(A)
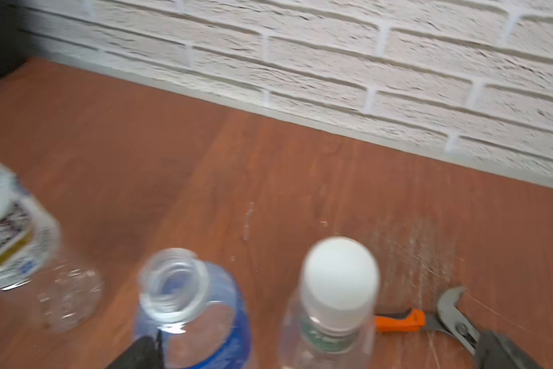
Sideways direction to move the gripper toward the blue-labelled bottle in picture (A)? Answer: left
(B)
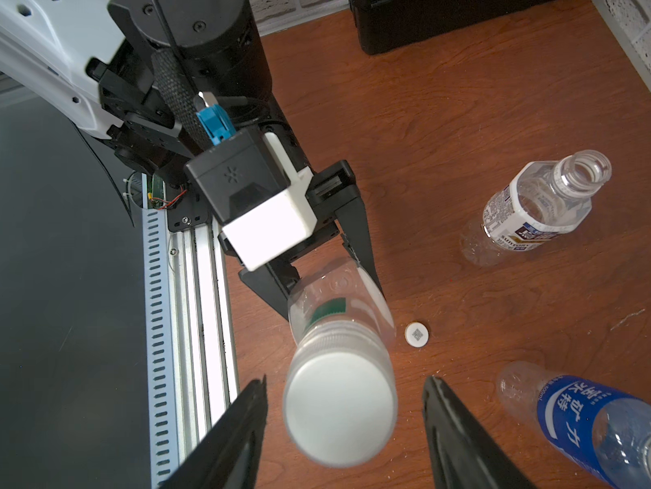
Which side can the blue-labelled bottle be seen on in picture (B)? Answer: right
